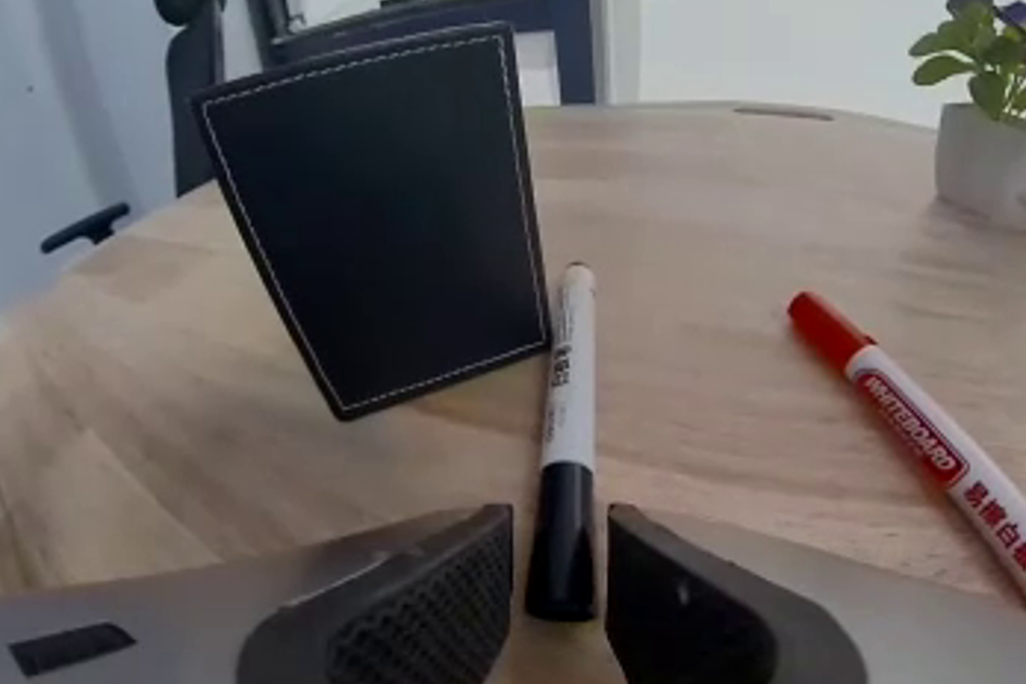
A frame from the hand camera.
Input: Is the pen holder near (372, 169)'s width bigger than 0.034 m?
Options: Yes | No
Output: Yes
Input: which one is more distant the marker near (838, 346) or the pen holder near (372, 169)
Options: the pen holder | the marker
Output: the marker
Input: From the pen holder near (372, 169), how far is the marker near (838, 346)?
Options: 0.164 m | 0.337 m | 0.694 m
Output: 0.164 m
